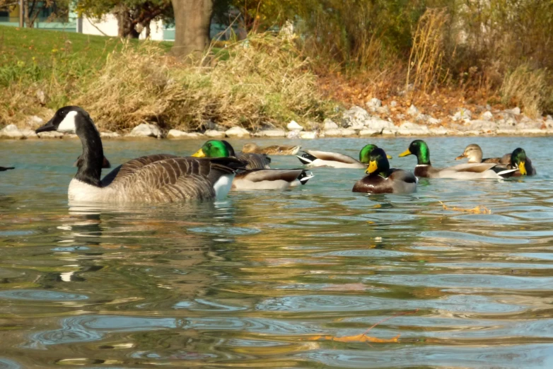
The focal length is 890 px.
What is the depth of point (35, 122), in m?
20.188
